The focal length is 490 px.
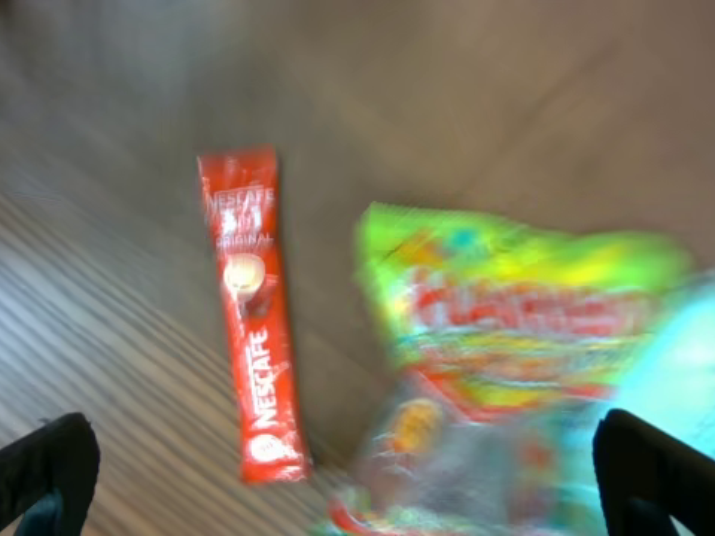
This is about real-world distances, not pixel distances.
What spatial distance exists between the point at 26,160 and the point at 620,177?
27.6 centimetres

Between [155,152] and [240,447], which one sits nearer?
[155,152]

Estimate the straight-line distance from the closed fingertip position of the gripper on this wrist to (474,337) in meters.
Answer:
0.11

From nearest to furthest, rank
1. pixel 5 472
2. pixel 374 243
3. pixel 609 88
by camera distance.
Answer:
pixel 5 472
pixel 374 243
pixel 609 88

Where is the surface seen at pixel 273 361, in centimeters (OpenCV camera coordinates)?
(-3.9, 4.3, 22.1)

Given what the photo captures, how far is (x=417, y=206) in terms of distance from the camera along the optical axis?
0.23 m

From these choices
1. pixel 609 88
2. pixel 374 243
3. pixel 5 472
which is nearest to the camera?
pixel 5 472

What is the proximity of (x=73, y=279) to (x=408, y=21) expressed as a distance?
0.20 metres

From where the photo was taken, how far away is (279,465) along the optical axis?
0.23 m

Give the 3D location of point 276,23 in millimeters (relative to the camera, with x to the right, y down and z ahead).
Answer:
(-36, -109, 213)

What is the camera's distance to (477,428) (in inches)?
8.04

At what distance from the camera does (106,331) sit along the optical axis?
8.99 inches

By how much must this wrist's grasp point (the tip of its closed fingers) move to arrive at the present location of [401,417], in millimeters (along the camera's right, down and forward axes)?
(22, 32, 119)

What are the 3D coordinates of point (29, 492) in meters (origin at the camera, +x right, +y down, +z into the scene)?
(-0.051, 0.035, 0.073)

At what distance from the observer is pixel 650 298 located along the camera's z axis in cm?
22.2

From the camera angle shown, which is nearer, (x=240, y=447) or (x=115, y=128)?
(x=115, y=128)

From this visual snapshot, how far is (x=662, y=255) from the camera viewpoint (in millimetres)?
235

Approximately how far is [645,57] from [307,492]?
266 millimetres

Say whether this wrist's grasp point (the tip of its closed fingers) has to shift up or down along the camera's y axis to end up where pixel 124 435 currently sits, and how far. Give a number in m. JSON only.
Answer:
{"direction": "down", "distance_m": 0.049}

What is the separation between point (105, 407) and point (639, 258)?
268 mm

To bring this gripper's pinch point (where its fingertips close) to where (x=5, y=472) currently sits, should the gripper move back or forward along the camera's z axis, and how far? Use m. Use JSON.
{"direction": "back", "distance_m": 0.027}

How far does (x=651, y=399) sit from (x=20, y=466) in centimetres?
25.0

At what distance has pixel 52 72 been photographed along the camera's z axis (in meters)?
0.21

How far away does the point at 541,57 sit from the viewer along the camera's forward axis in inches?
8.70

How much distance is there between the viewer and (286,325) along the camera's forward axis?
22.4 centimetres

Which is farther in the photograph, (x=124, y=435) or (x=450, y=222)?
(x=124, y=435)

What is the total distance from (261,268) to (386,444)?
9.6 cm
